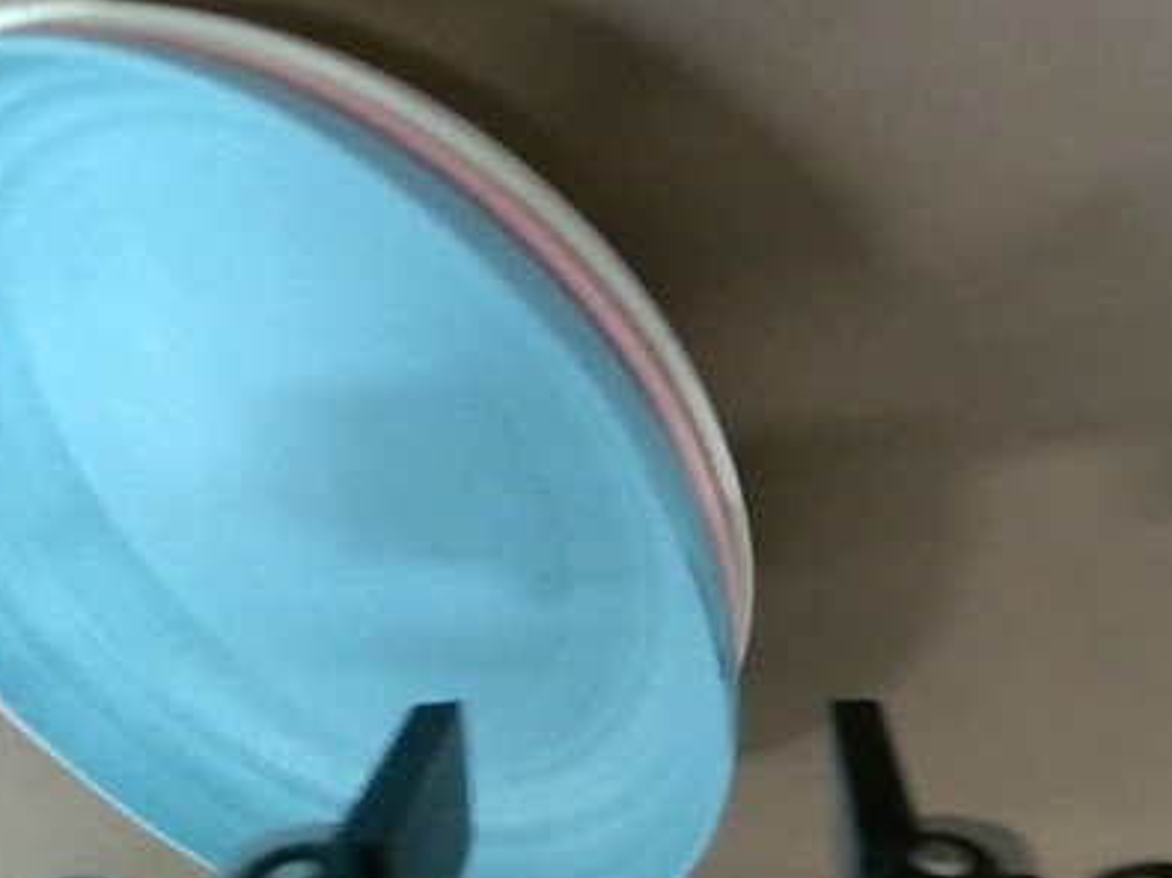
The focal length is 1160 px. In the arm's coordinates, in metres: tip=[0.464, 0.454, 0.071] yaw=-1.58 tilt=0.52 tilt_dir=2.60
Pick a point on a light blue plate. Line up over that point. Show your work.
Light blue plate: at (230, 444)
Going straight down, the gripper lands at: (758, 470)
Offset right in the picture ≈ -0.099 m
Offset up in the picture ≈ 0.004 m
Picture right, in the arm's axes = (cos(yaw), sin(yaw)) = (cos(-1.58), sin(-1.58)) = (-0.009, -1.000)
Picture up, in the arm's axes = (-sin(yaw), cos(yaw)) = (1.000, -0.009)
Move = offset right · picture right + offset up · picture up = -0.099 · (-0.009, -1.000) + 0.004 · (1.000, -0.009) = (0.005, 0.099) m
Target = tip + move = (0.464, 0.454) + (0.005, 0.099) = (0.469, 0.553) m
Distance to move = √(0.005² + 0.099²) = 0.099 m
Lined up before moving (within 0.02 m)? 0.099 ≥ 0.02, so no
